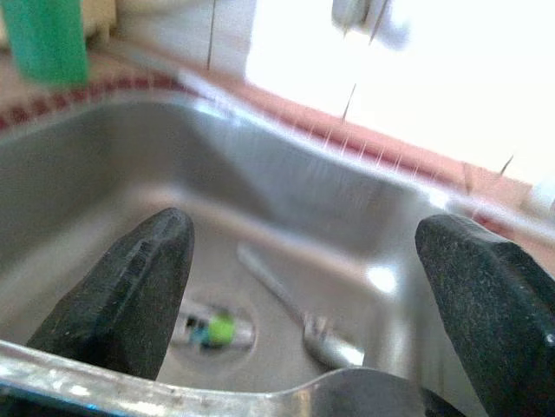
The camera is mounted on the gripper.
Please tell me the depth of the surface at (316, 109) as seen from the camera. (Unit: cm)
Around 40.5 centimeters
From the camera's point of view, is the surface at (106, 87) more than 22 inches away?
No
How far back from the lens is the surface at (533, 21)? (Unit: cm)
Around 31.6 centimeters
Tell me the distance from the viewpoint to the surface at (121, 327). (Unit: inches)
Around 2.3 inches
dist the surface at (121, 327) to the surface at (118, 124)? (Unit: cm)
Around 34.9 centimeters
